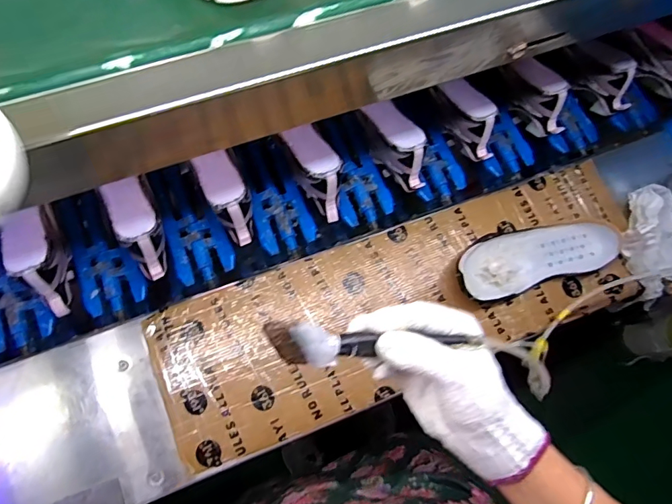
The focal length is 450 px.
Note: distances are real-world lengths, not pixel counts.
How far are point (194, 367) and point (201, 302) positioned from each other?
0.297 feet

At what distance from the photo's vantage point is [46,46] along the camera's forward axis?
0.311 meters

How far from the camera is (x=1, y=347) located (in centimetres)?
61.5

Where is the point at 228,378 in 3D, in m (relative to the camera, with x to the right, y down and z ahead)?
(-0.149, 0.173, 0.611)

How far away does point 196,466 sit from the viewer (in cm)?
57.3

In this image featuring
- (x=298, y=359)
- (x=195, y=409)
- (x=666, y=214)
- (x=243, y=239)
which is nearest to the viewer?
(x=298, y=359)

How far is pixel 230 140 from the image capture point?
0.717 meters

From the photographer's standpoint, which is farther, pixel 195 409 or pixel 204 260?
pixel 204 260

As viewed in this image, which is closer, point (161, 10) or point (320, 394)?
point (161, 10)

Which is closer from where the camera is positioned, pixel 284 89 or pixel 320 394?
pixel 320 394

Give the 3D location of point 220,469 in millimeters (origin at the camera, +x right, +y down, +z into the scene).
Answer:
(-153, 288, 589)

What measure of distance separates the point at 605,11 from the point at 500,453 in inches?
29.99

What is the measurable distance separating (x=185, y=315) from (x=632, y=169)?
2.617ft

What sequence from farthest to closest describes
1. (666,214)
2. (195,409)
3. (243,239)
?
(666,214) > (243,239) > (195,409)

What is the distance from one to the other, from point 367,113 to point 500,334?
0.399m

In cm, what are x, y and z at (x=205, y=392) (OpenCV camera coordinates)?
(-17.7, 19.1, 60.1)

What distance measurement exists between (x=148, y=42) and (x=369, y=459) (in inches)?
30.44

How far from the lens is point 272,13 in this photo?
33.8 centimetres

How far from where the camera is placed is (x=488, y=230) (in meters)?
0.732

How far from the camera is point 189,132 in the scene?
69.1cm

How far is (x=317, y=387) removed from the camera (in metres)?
0.625

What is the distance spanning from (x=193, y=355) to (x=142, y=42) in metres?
0.419

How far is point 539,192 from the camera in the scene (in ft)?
2.487
